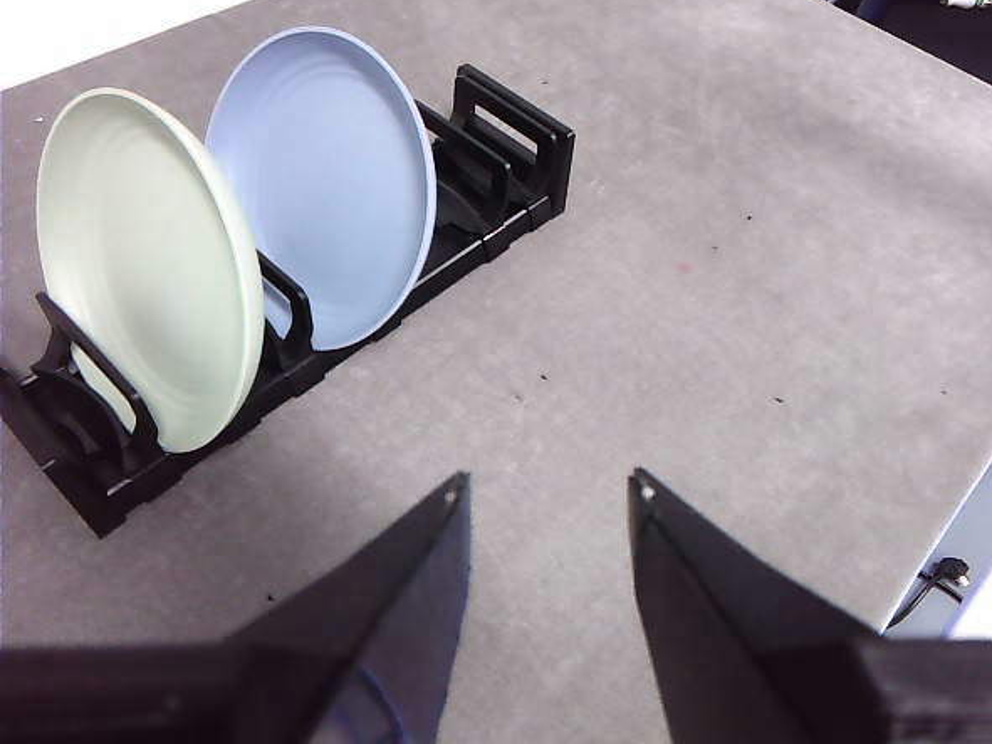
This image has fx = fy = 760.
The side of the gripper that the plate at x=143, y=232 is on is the left.
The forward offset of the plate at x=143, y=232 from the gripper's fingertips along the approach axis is 12.6 inches.
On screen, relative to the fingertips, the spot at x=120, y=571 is lower.
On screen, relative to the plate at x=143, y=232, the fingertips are lower.
